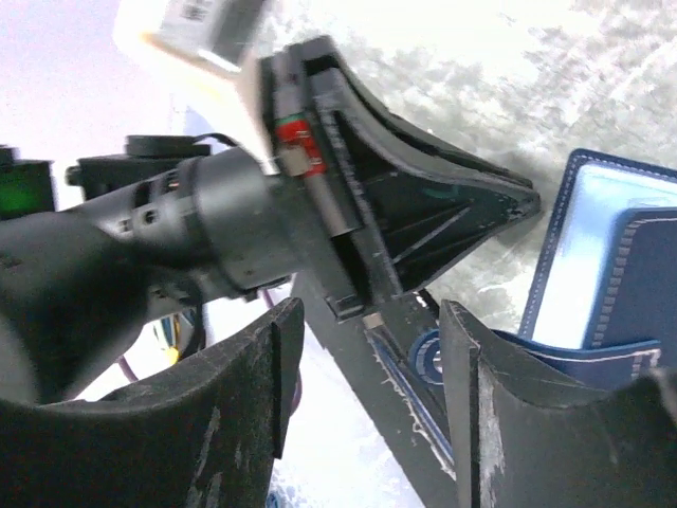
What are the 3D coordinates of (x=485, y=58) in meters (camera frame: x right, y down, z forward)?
(0.075, -0.100, 0.228)

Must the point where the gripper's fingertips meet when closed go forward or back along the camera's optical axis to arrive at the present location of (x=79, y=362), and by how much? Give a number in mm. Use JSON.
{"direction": "back", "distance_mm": 21}

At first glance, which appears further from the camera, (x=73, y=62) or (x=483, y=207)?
(x=73, y=62)

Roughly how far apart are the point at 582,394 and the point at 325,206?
111 millimetres

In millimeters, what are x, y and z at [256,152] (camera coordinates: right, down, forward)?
(-24, -30, 139)

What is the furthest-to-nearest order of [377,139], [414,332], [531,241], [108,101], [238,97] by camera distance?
[108,101] > [414,332] > [531,241] > [377,139] > [238,97]

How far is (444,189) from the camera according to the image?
188mm

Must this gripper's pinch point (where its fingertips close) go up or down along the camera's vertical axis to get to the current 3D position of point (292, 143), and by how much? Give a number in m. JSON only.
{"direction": "up", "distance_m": 0.052}

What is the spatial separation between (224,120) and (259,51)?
331 mm

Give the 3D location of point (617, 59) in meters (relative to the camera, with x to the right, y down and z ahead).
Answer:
(0.114, -0.080, 0.175)

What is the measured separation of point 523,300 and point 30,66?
550mm

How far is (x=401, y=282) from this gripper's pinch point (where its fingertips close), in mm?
54

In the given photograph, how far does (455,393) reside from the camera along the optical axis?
11.5 centimetres

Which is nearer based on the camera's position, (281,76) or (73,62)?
(281,76)

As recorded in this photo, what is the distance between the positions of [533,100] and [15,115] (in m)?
0.554

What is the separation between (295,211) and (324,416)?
310 mm

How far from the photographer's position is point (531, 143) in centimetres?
21.3

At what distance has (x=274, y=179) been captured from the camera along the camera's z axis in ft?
0.481

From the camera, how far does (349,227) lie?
0.551 ft

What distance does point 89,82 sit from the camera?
55.1 cm

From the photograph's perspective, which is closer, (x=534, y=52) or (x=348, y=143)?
(x=348, y=143)

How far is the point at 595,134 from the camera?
18.7 centimetres

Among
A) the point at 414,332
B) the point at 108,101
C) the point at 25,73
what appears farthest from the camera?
the point at 108,101

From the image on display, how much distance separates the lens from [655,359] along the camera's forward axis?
13.6 centimetres

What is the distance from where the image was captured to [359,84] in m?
0.180

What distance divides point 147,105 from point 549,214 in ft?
1.783

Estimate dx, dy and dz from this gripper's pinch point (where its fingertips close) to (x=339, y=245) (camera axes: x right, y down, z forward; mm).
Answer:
(-10, -21, 30)
